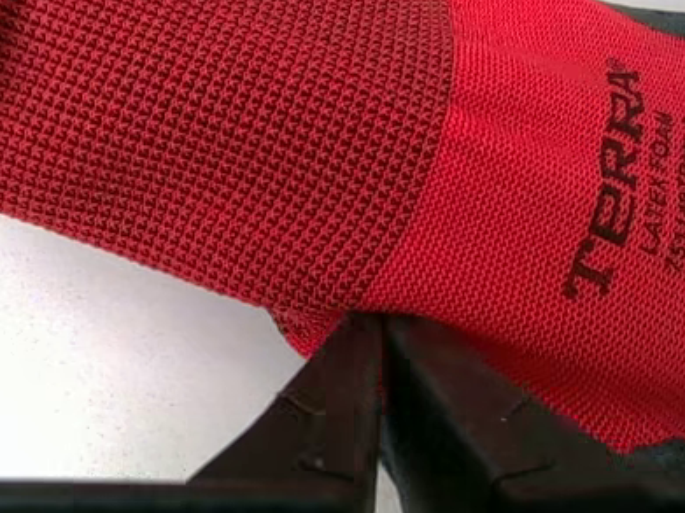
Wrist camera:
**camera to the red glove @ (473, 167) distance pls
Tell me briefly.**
Approximately 109 millimetres.

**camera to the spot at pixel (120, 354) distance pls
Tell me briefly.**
Approximately 138 millimetres.

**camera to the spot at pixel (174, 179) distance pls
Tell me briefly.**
Approximately 102 millimetres.

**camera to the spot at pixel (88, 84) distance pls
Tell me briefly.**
Approximately 95 millimetres.

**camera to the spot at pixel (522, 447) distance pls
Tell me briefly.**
Approximately 64 millimetres.

